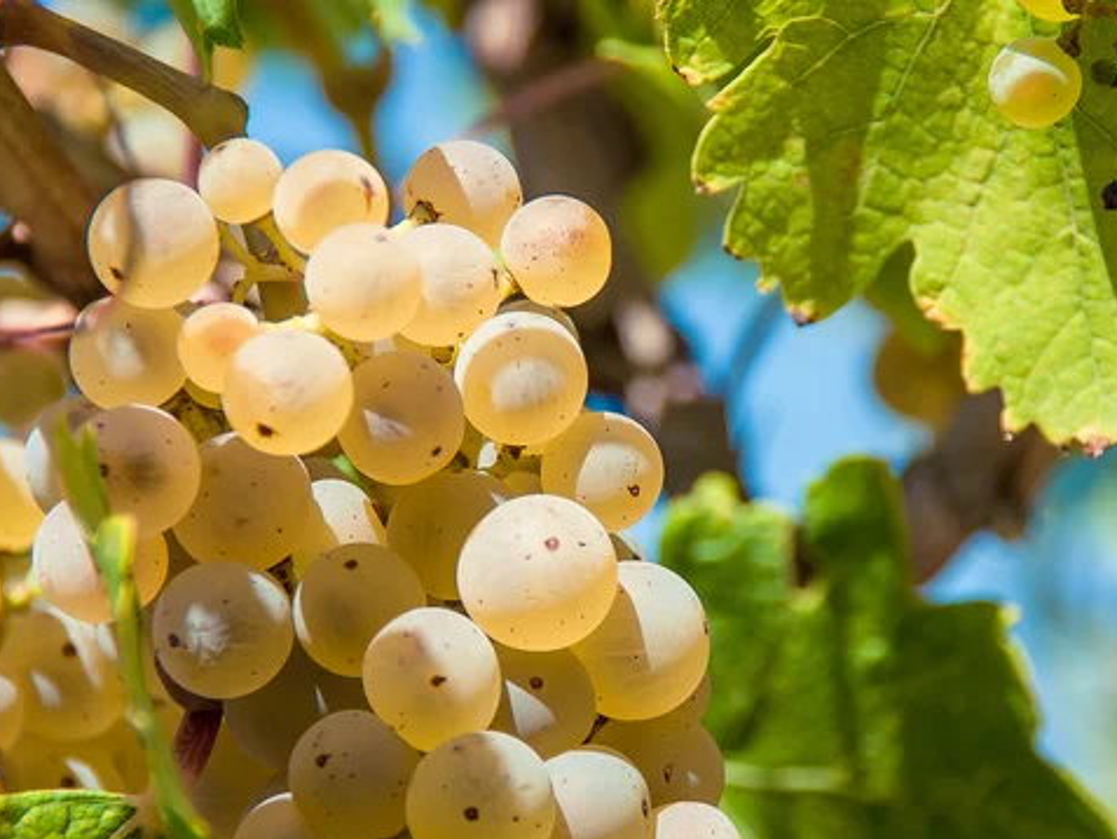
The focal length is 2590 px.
Operator: Looking at this photo, what's the depth of the yellow-green grape at (537, 573)? I need it in centimeters. No need to be exact. Leave out the unit.
Robot: 25
Operator: Looking at this photo, what's the depth of the surface at (1010, 298)? I need it in centimeters. No need to be exact. Leave out the unit.
Robot: 31
Operator: Looking at this photo, what's the depth of the surface at (115, 556)? I need it in centimeters. No need to be exact. Leave out the unit.
Robot: 23
Operator: Looking at this photo, what's the depth of the surface at (708, 776)? I need it in centimeters. No need to be exact. Leave out the unit.
Robot: 27
